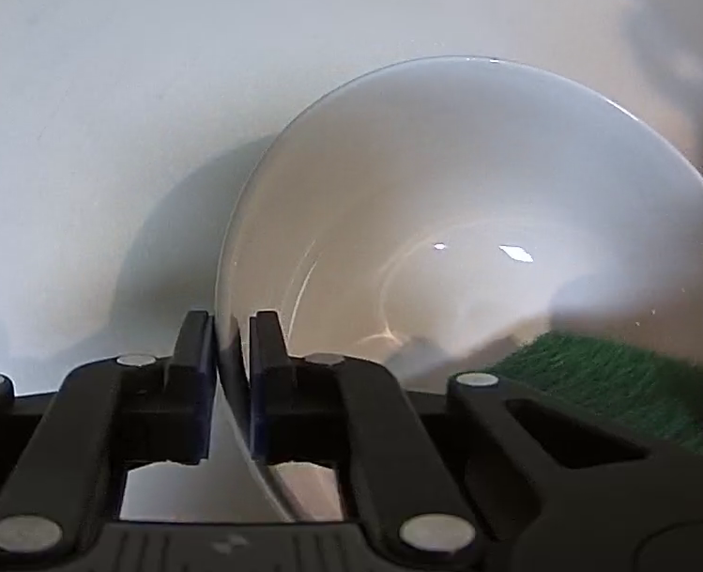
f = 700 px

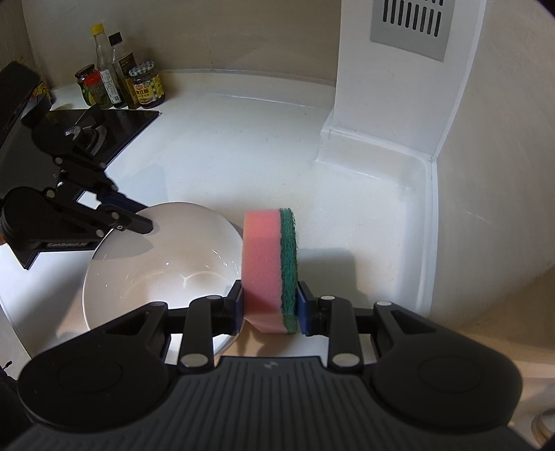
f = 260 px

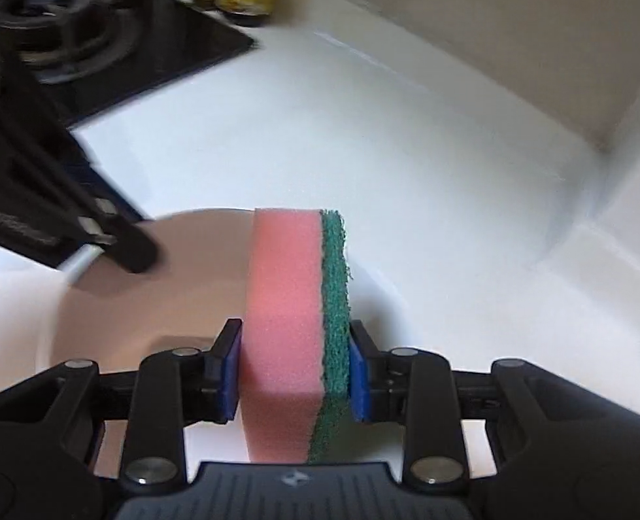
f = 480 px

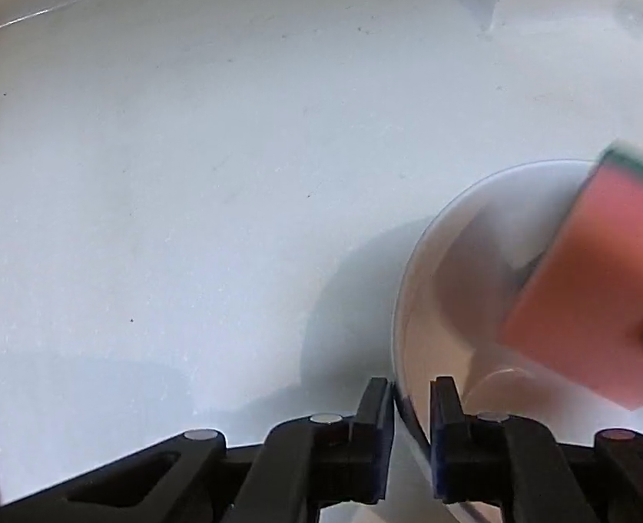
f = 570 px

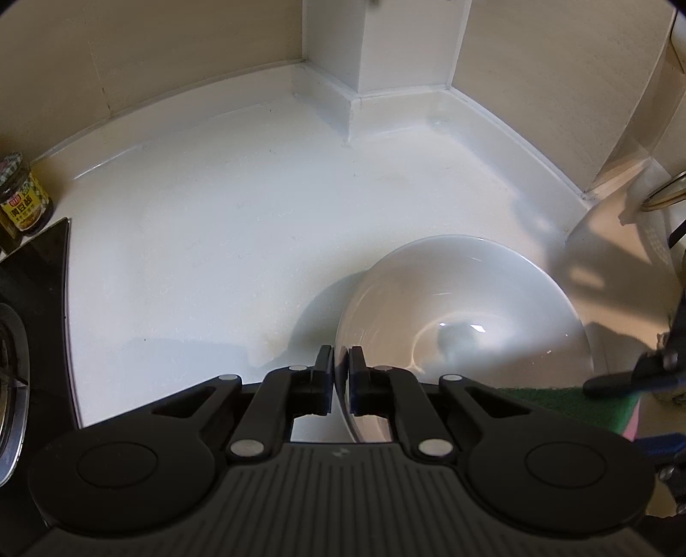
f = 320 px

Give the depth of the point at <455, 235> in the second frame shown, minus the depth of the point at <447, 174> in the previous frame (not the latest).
-12.7 cm.
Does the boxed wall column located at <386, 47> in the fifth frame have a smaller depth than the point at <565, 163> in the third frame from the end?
Yes.
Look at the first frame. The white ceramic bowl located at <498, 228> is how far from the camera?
21.5 cm.
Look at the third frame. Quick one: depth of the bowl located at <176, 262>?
22.7 cm.
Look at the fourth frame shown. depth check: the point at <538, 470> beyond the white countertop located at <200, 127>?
No.
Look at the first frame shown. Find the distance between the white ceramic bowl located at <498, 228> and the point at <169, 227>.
11.1 cm.
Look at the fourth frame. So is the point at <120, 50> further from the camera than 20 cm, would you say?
Yes.
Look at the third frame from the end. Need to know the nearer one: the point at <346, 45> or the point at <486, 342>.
The point at <486, 342>.
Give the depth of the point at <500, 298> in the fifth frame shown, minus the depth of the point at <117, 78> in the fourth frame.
-14.3 cm.
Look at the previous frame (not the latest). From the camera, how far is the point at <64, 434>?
22.3 cm.
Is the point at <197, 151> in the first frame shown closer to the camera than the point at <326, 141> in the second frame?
Yes.
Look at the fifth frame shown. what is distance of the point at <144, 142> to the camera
34.4 cm.
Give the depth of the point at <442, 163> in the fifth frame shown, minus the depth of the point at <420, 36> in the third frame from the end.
-11.7 cm.
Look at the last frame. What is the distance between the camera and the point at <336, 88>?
33.3 cm.
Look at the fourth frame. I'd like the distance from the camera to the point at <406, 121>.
32.0 cm.
